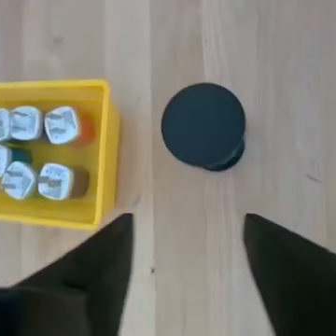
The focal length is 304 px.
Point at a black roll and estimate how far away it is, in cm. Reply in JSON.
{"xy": [203, 127], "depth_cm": 15.3}
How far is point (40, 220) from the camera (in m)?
0.23
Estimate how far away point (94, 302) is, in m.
0.06
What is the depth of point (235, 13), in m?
0.25
